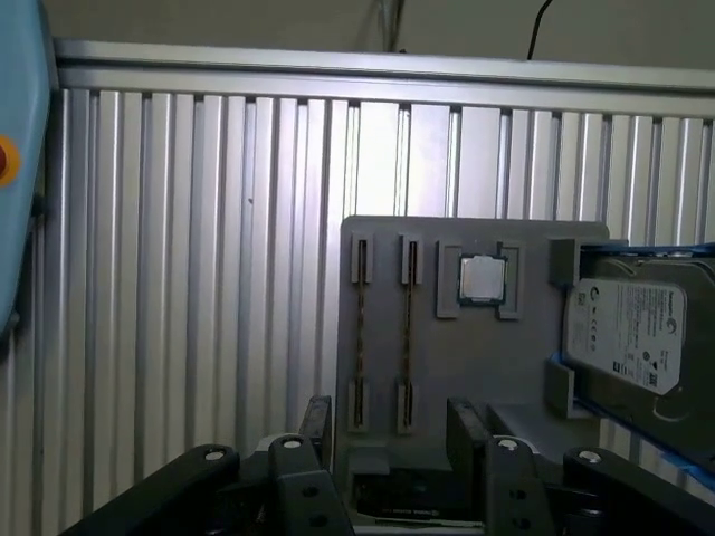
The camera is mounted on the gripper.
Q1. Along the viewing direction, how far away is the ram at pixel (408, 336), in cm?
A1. Depth: 33.4 cm.

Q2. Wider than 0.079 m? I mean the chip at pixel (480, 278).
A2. nope

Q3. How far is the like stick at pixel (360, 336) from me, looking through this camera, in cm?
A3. The depth is 33.4 cm.

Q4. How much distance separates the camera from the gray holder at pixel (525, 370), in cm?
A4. Depth: 33.9 cm.

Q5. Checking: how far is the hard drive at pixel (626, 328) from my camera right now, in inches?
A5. About 10.3 in from the camera.

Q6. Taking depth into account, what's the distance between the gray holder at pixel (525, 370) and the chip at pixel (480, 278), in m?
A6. 0.082 m or so.

